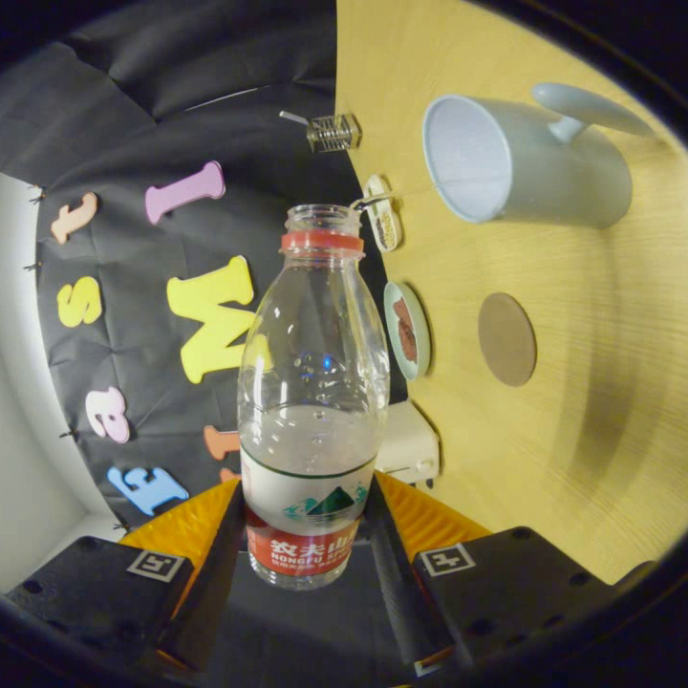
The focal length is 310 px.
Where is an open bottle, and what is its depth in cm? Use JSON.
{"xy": [309, 401], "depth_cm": 9.4}
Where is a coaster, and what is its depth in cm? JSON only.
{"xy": [506, 338], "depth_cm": 26.3}
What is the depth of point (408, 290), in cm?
49.3
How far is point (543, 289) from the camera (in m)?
0.190
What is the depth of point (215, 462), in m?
0.939
